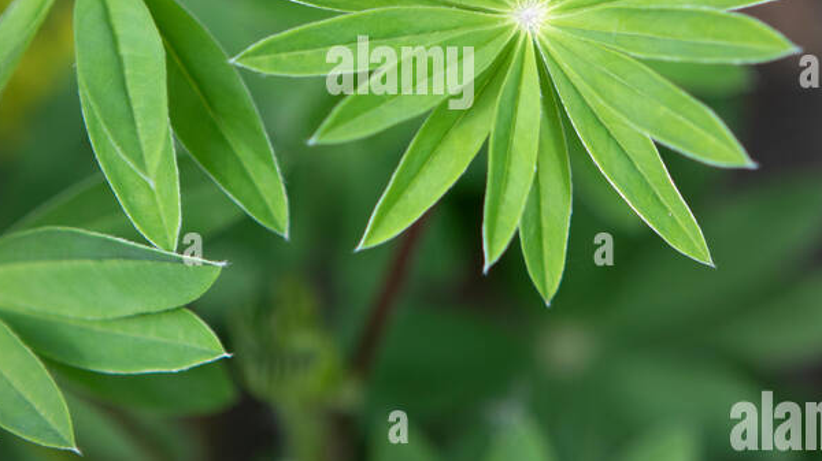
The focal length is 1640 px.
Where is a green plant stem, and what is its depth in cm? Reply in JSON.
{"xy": [388, 298], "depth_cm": 30.1}
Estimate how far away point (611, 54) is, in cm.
24.3
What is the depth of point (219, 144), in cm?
25.1
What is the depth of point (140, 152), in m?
0.240
